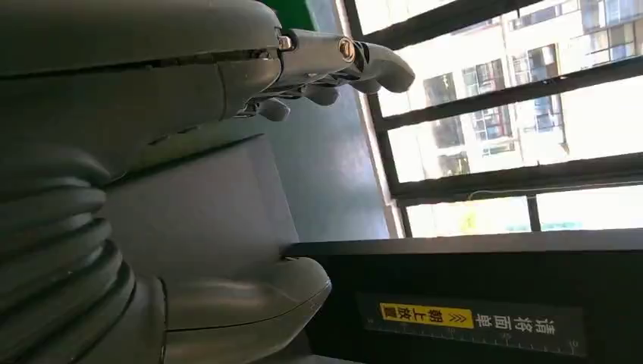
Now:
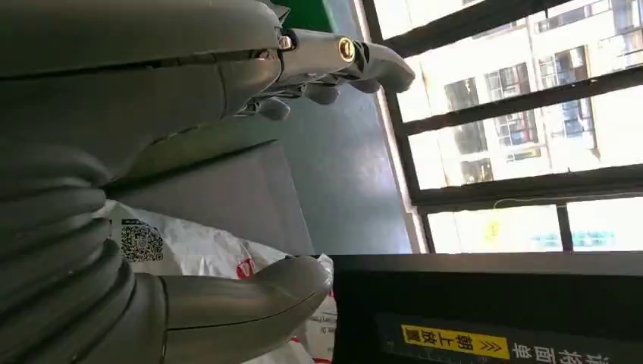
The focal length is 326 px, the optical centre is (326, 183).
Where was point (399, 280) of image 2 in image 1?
[377, 263]
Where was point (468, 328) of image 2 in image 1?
[440, 303]
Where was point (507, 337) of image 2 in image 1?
[472, 309]
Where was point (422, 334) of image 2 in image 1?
[398, 310]
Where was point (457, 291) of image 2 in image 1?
[429, 270]
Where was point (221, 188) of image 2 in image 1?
[212, 180]
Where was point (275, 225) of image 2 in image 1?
[262, 215]
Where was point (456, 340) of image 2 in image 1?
[428, 314]
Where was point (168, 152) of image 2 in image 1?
[162, 146]
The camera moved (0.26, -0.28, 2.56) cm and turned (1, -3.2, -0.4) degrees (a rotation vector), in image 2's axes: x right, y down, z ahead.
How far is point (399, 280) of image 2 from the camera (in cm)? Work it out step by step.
Match in image 1: (377, 263)
Lens distortion: small
Without the rotation = (377, 263) rotated by (-1, 3.2, 0.4) degrees = (396, 270)
Shift in y = 270 − 280 = -10 px
Pixels from centre = 270 − 183 = 87 px
Depth = (focal length × move down − pixels from centre × move ahead) ÷ shift = (326 × (-0.28) − 87 × 2.56) ÷ (-10) = (-91.28 − 222.72) ÷ (-10) = -314 ÷ (-10) = 31.4 cm
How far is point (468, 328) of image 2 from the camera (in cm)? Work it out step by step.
Match in image 1: (440, 303)
Lens distortion: small
Without the rotation = (440, 303) rotated by (-1, 3.2, 0.4) degrees = (461, 313)
Shift in y = 313 − 328 = -15 px
Pixels from centre = 313 − 183 = 130 px
Depth = (focal length × move down − pixels from centre × move ahead) ÷ shift = (326 × (-0.28) − 130 × 2.56) ÷ (-15) = (-91.28 − 332.8) ÷ (-15) = -424.08 ÷ (-15) = 28.3 cm
